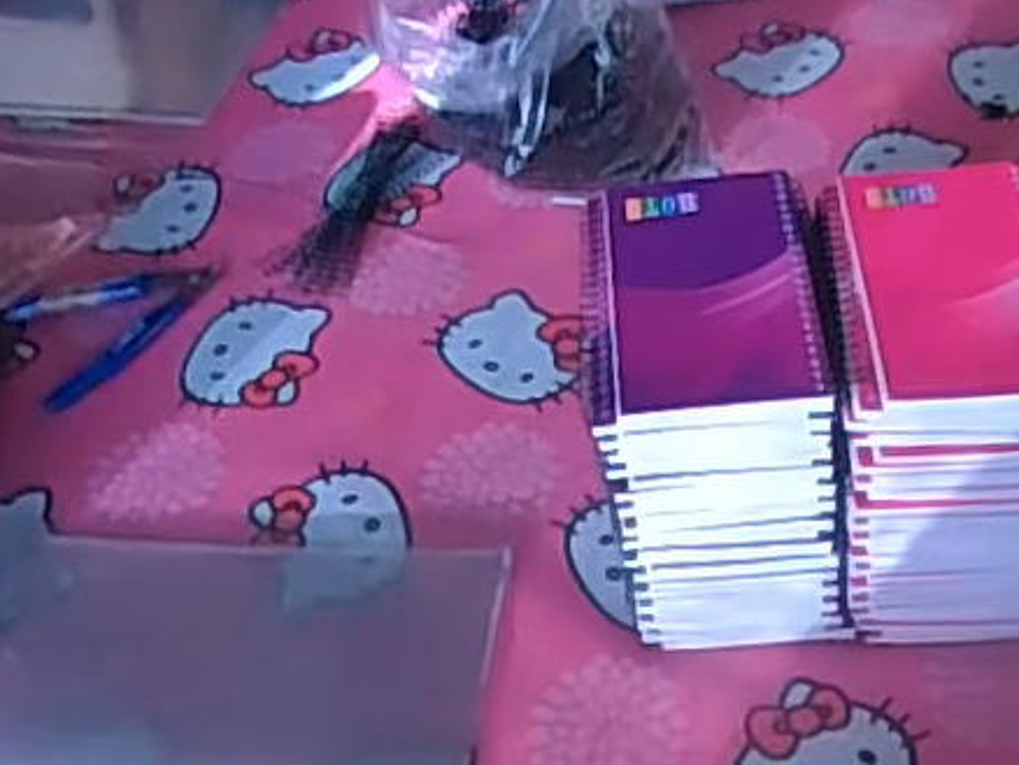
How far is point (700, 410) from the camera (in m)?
0.567
